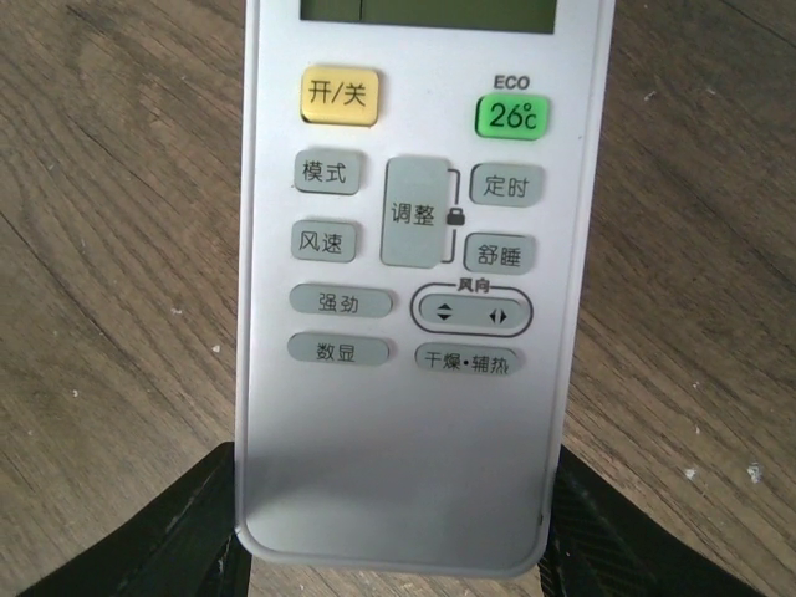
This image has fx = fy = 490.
estimated depth of the remote ... 3 in
